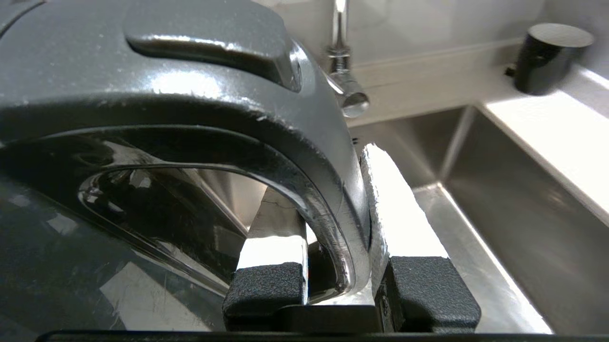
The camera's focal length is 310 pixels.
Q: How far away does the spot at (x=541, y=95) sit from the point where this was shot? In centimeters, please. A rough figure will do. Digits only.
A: 53
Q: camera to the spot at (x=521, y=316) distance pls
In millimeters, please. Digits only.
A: 534
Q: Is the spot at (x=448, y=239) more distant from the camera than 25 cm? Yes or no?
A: yes
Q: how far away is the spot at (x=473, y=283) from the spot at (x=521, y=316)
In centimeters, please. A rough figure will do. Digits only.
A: 9
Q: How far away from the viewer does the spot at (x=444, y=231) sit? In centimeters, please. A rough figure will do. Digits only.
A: 62
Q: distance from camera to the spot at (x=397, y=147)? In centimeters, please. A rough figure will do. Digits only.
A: 58
